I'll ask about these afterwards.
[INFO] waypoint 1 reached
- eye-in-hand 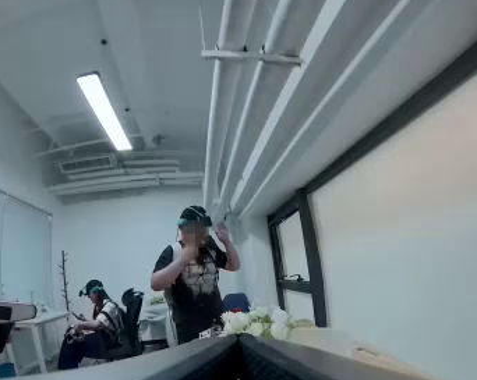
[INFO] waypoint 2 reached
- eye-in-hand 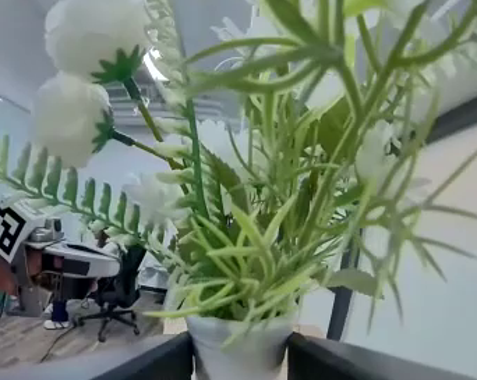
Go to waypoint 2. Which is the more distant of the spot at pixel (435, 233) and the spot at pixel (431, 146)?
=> The spot at pixel (431, 146).
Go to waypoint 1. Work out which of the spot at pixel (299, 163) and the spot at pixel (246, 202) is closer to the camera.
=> The spot at pixel (299, 163).
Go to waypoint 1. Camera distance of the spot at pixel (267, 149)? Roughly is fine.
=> Roughly 5 ft.
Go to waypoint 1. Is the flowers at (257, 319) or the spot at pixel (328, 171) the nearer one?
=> The flowers at (257, 319).
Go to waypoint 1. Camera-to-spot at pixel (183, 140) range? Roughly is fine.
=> Roughly 10 ft.
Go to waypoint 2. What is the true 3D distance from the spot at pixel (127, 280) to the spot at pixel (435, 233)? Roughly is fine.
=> Roughly 7 ft.
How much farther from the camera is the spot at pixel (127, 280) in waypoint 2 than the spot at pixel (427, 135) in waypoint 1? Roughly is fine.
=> 3 ft.
